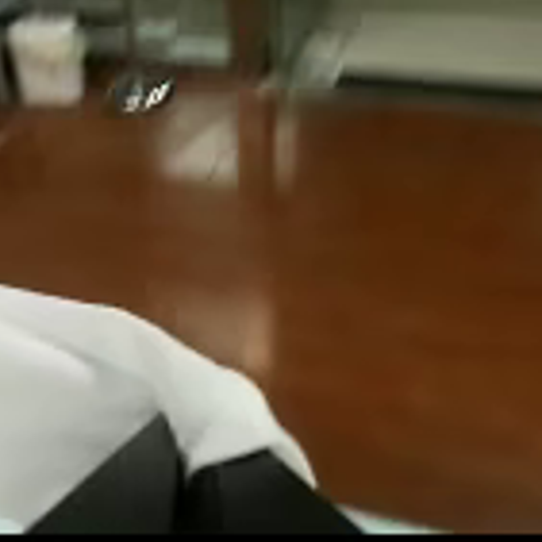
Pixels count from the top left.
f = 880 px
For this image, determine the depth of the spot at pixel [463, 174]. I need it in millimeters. approx. 2347 millimeters
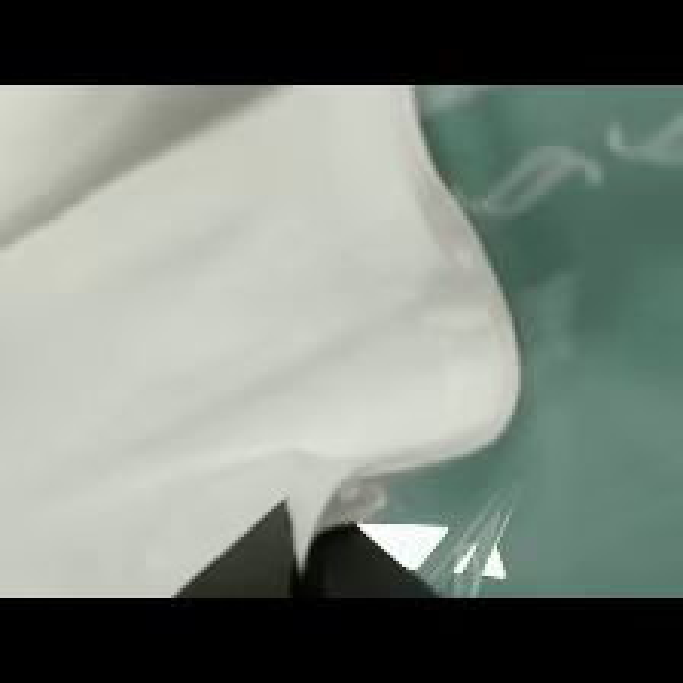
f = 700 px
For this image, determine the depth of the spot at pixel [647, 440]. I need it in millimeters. approx. 165 millimeters
